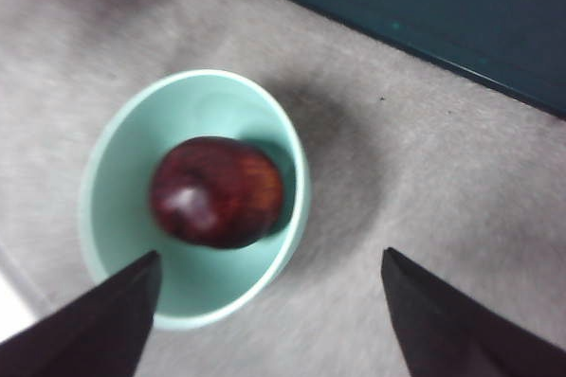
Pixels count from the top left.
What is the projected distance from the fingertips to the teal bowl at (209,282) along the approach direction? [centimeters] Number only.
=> 8.1
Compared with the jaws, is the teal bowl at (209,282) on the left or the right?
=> left
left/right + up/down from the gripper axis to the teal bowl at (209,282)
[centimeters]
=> 3.3 left; 6.8 down
